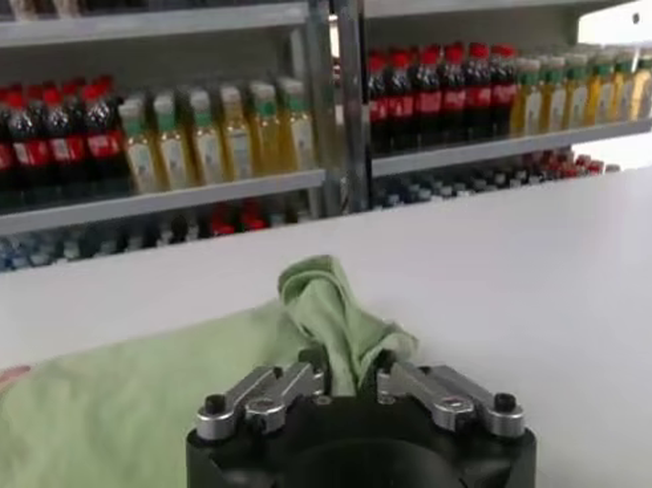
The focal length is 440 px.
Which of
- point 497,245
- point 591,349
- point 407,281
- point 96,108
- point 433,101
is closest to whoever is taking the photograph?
point 591,349

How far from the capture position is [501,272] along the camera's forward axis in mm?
387

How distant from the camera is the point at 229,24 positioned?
90.9 cm

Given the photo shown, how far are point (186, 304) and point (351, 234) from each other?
19.6 cm

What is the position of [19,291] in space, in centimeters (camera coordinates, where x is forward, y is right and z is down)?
(41.8, -29.9, 4.6)

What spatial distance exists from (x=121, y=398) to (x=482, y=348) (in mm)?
239

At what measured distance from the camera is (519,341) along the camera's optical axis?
301 mm

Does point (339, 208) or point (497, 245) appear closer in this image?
point (497, 245)

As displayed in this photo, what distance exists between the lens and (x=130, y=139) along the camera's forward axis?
938 mm

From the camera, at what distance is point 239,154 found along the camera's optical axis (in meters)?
1.00

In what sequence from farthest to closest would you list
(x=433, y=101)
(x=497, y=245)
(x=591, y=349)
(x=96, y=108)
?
(x=433, y=101) → (x=96, y=108) → (x=497, y=245) → (x=591, y=349)

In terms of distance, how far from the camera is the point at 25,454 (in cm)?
23.8

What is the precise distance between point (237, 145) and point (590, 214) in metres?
0.73

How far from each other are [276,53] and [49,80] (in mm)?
613

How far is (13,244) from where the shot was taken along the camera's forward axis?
1.12m

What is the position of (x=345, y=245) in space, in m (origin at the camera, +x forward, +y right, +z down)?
(0.461, 0.021, 0.002)

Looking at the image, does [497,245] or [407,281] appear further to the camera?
[497,245]

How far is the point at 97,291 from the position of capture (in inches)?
16.03

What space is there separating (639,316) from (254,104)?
87.9 cm

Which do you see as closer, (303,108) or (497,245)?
(497,245)

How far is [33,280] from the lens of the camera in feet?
1.43

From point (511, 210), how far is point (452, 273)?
172 mm

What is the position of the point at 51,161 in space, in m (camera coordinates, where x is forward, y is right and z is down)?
(0.907, -0.578, -0.174)
